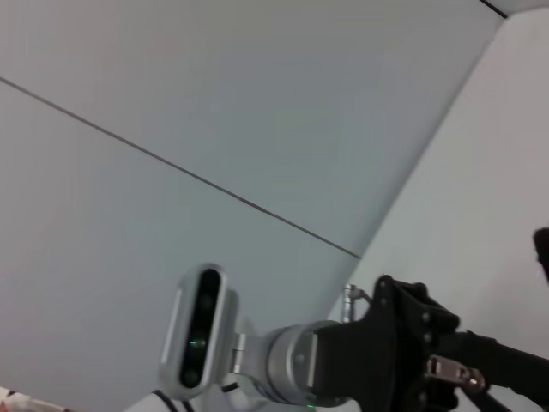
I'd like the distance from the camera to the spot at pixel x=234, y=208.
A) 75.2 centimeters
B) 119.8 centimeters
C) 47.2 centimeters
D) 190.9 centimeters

A

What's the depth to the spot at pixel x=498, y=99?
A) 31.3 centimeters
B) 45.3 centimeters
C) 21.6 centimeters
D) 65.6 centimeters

D

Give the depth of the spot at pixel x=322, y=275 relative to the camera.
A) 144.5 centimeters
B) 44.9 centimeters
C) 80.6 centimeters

C

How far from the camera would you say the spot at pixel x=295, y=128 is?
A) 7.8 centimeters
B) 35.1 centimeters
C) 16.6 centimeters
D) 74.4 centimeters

D

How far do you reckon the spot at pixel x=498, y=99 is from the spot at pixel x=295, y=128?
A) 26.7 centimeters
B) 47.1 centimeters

A

